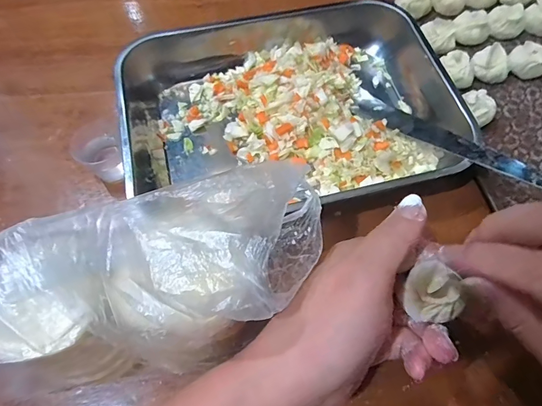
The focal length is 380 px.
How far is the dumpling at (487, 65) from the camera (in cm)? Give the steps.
Edge pixels: (494, 42), (494, 83)
Actual size ≈ 3.7 cm
Apparent size = 83 − 42 = 41 px
Distance = focal length × actual size ÷ apparent size = 380 × 3.7 ÷ 41 = 34.3 cm
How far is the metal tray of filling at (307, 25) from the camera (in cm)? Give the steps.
Edge pixels: (123, 171), (475, 117)
Actual size ≈ 29.2 cm
Apparent size = √((475 − 123)² + (171 − 117)²) = 356 px
Distance = focal length × actual size ÷ apparent size = 380 × 29.2 ÷ 356 = 31.2 cm
